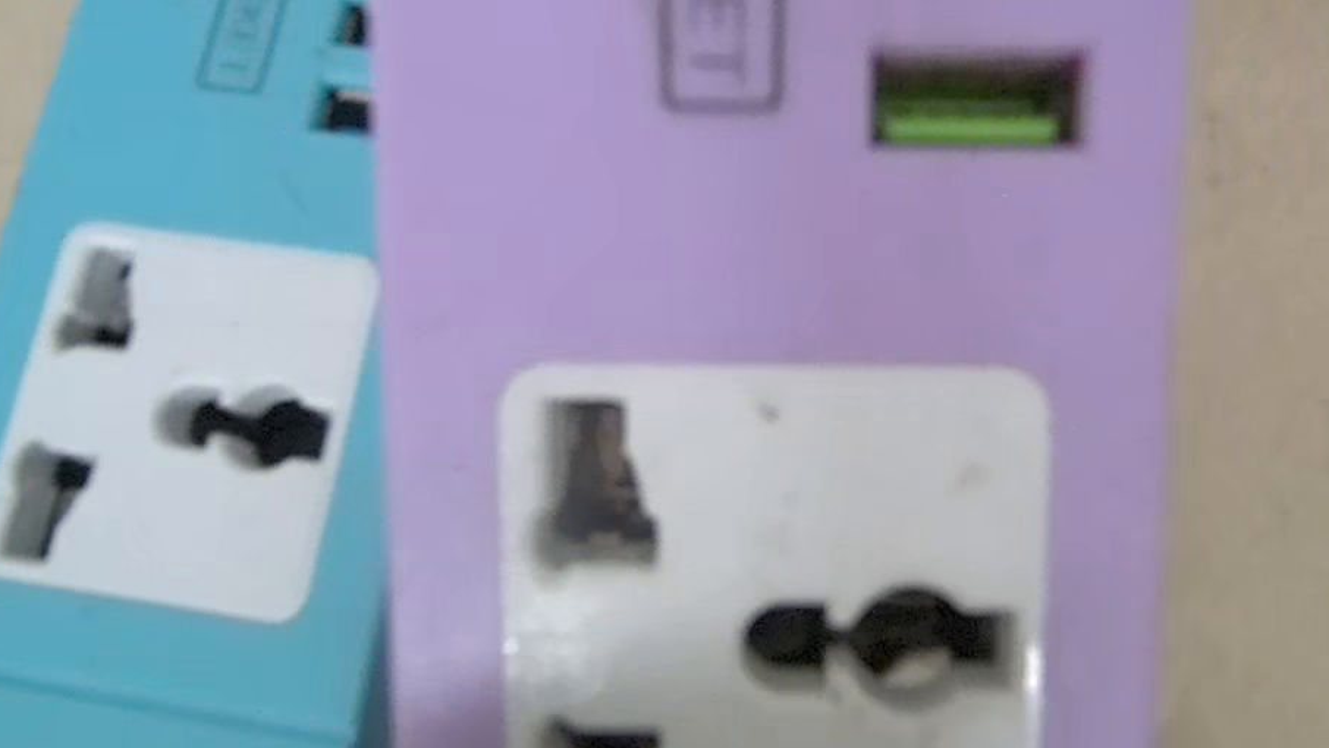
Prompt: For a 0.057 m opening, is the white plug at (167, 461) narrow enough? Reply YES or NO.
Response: YES

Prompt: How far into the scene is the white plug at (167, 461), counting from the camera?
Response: 9.7 cm

